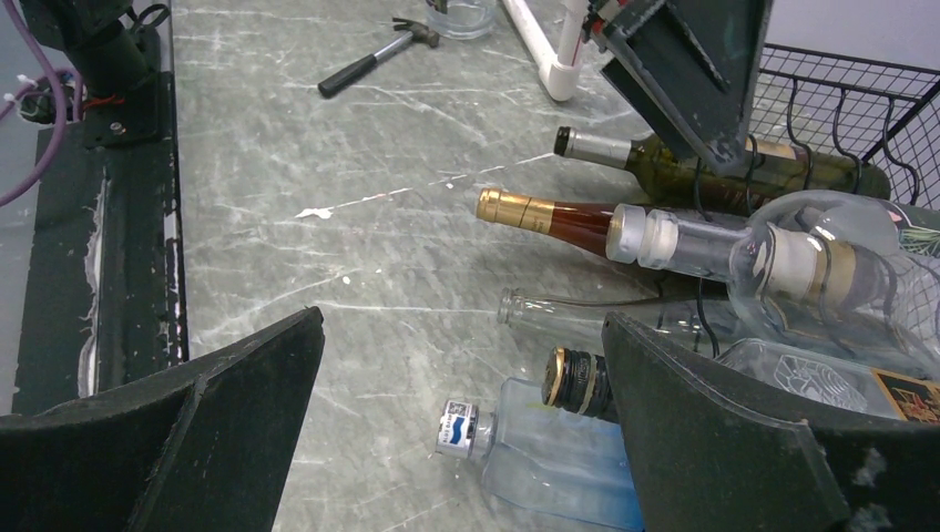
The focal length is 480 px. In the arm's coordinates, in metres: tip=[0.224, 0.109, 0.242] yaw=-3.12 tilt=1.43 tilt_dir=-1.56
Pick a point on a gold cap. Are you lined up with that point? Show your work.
Gold cap: at (520, 211)
Where the gripper would land if lowered straight down: (455, 442)
Offset right in the image ≈ 0.049 m
Offset up in the image ≈ 0.186 m
Image right, in the arm's axes = (cos(yaw), sin(yaw)) = (cos(-3.12), sin(-3.12)) = (-1.000, -0.022)
Image up, in the arm's axes = (-sin(yaw), cos(yaw)) = (0.022, -1.000)
Move = offset right × image right + offset up × image up = 0.049 × (-1.000, -0.022) + 0.186 × (0.022, -1.000) = (-0.045, -0.187) m
Goal = tip + move = (0.224, 0.109) + (-0.045, -0.187) = (0.179, -0.078) m
Distance to move = √((-0.045)² + (-0.187)²) = 0.192 m
Lined up (within 0.02 m)? 0.192 ≥ 0.02, so no
